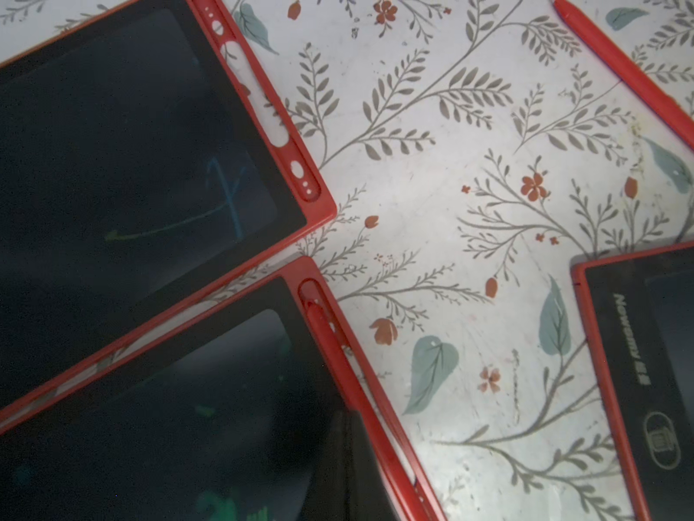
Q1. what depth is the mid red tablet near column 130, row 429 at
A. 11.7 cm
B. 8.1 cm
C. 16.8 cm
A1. A. 11.7 cm

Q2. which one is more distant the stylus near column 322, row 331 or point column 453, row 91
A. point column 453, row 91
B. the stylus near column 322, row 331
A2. A. point column 453, row 91

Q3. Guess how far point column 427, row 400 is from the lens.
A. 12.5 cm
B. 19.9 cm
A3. A. 12.5 cm

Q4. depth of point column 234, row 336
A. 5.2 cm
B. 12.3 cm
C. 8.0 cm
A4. B. 12.3 cm

